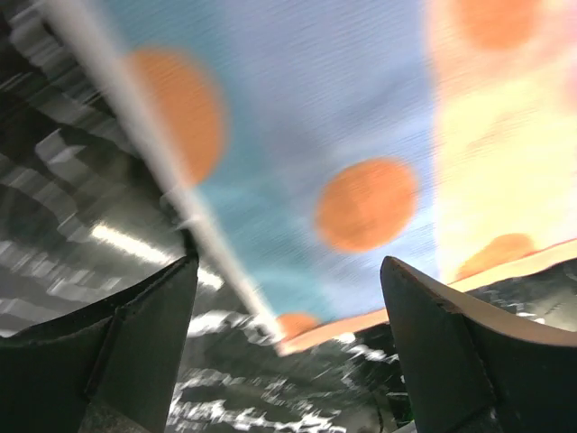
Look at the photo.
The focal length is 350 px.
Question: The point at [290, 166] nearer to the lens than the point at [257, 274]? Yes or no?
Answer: yes

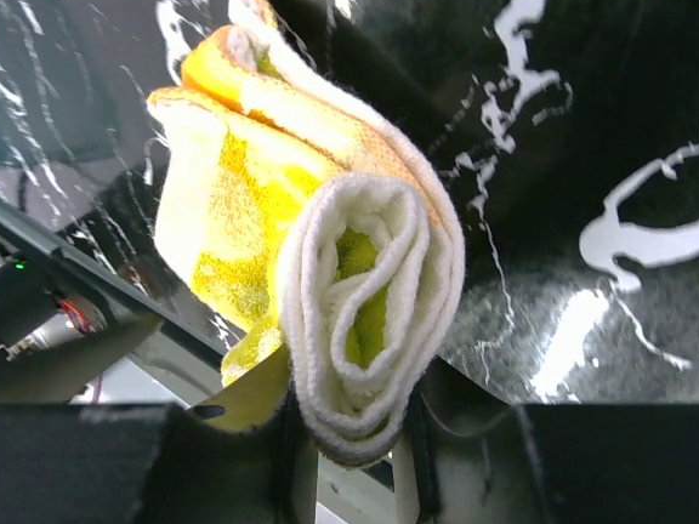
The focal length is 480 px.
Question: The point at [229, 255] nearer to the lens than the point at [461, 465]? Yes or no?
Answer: no

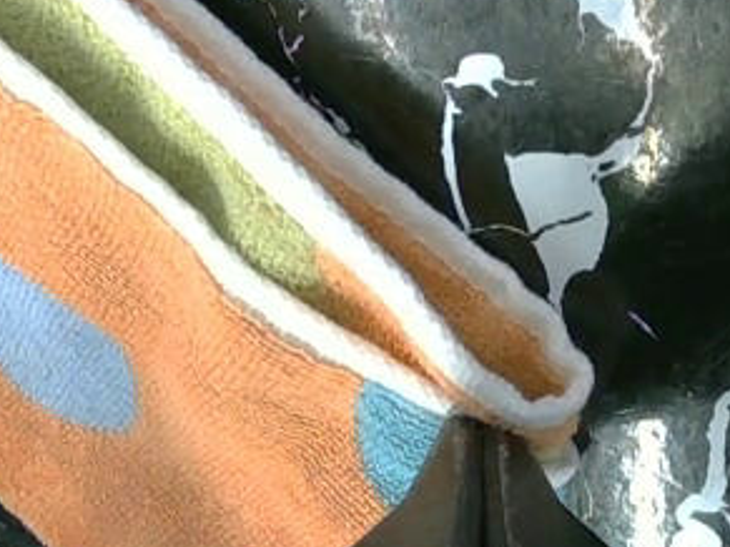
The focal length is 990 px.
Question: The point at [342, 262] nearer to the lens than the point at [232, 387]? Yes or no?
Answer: yes

